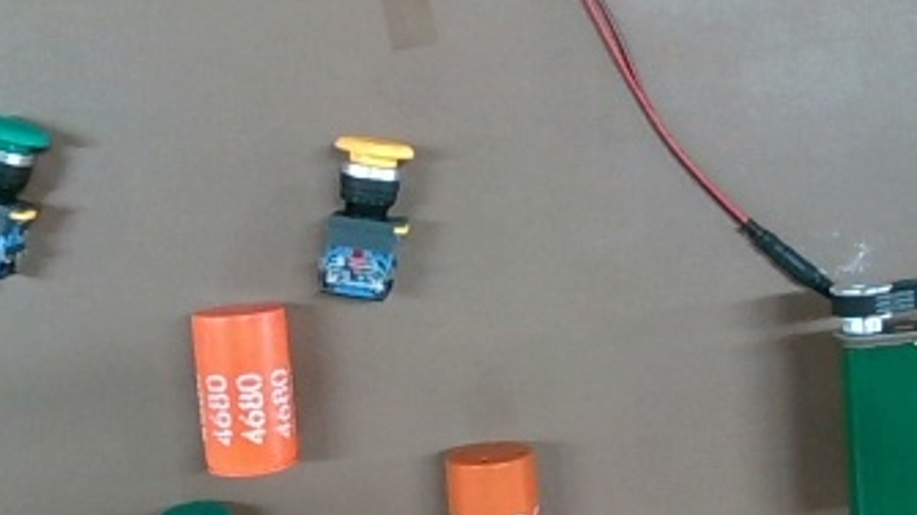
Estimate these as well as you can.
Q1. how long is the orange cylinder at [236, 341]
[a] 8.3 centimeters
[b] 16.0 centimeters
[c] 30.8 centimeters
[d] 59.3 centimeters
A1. a

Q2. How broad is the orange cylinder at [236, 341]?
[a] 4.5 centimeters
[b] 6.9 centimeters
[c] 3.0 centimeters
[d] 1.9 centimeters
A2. a

